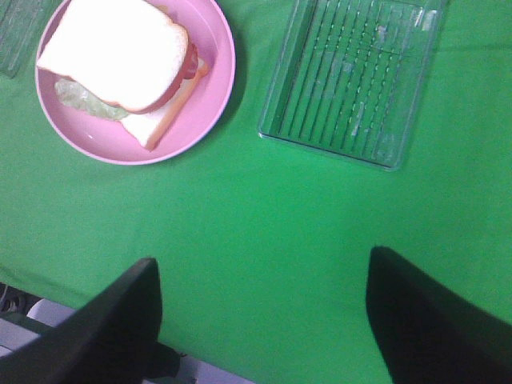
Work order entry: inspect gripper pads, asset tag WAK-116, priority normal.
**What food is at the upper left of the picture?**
A sandwich

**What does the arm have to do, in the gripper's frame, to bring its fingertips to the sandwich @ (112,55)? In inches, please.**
left: 5.3, up: 1.7, forward: 12.5

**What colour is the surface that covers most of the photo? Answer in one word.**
Green

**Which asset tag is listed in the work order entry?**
WAK-116

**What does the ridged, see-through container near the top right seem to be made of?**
It seems to be made of clear plastic.

